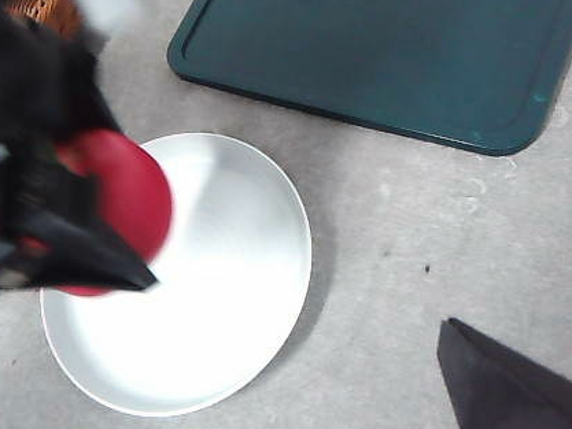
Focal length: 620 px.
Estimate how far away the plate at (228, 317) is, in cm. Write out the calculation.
True span ≈ 18.4 cm
Edge pixels: (104, 404), (271, 159)
Span in the image = √((271 − 104)² + (404 − 159)²) = 297 px
Depth = focal length × true span / span in the image = 620 × 18.4 / 297 = 38.4 cm
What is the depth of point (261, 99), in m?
0.444
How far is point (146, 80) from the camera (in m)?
0.493
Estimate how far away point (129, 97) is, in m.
0.492
